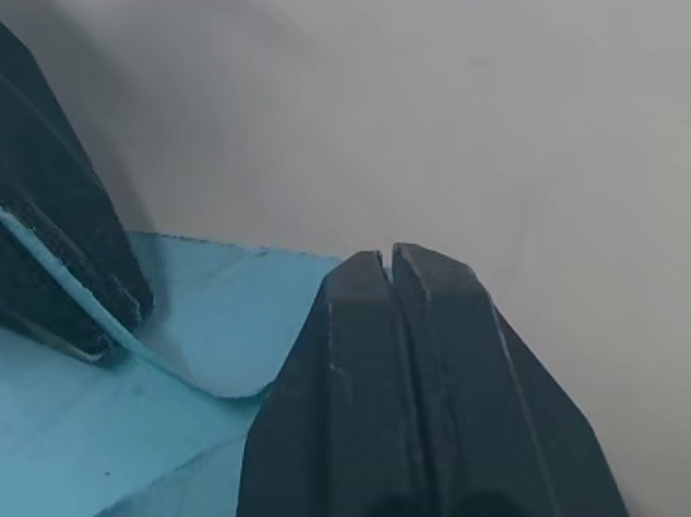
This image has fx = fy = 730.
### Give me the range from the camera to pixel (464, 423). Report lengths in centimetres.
6

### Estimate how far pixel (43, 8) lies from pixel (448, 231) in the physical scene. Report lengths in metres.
0.10

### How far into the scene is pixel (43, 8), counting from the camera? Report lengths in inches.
6

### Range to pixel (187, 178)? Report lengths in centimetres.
12

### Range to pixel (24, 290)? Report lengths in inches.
4

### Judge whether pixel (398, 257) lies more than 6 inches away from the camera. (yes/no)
No.

